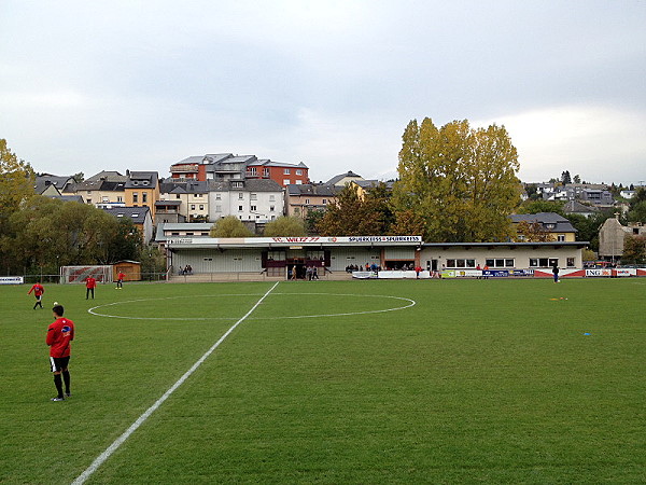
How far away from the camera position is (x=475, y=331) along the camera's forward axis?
18.5 m

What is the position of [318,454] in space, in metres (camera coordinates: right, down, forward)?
(-0.06, 2.79, 7.27)

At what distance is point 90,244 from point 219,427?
61.8 metres

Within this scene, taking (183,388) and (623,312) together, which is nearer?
(183,388)

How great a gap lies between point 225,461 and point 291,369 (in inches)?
221

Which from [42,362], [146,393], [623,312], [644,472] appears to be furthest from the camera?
[623,312]

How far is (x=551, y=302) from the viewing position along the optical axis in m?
29.2

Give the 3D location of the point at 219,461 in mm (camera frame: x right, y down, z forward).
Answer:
(-1328, 2801, 7062)

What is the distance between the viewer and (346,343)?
16.3 metres

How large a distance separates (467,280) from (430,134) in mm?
20637

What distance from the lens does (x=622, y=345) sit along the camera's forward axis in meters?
15.4

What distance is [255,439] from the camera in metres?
7.91

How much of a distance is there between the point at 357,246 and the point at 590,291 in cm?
3395

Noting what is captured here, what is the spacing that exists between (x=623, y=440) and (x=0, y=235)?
68.4 meters

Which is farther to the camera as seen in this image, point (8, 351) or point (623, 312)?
point (623, 312)

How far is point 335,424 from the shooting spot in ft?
28.0

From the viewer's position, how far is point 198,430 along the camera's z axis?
27.2 feet

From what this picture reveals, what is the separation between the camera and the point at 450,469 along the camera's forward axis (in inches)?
266

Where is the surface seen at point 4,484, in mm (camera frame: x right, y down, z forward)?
(-3723, 2829, 6465)

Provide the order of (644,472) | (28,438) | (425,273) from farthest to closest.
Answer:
1. (425,273)
2. (28,438)
3. (644,472)

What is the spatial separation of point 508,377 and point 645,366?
3527 millimetres

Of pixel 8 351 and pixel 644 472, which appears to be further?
pixel 8 351

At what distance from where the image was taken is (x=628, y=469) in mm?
6695
